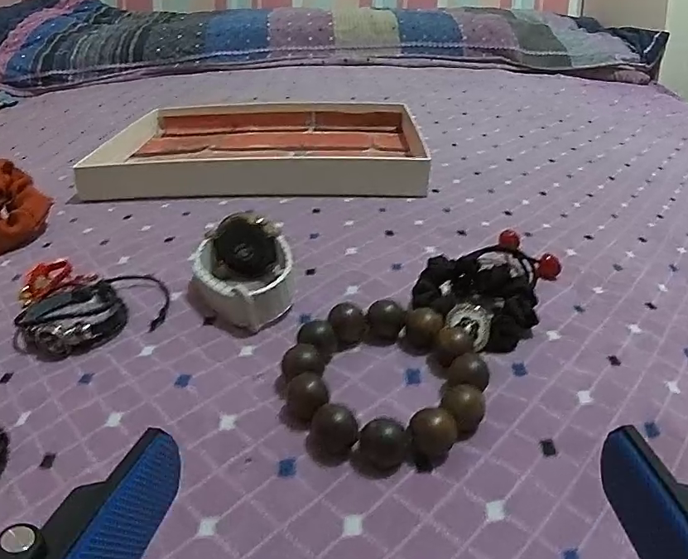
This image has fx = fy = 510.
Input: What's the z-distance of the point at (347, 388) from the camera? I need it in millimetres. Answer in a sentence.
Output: From the viewpoint of this photo, the point at (347, 388) is 228 millimeters away.
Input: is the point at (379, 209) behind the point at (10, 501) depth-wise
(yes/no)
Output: Yes
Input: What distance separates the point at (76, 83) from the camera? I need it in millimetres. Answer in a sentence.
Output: The camera is separated from the point at (76, 83) by 1147 millimeters.
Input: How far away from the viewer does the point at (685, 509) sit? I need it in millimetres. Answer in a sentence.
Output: The distance from the camera to the point at (685, 509) is 67 millimeters.
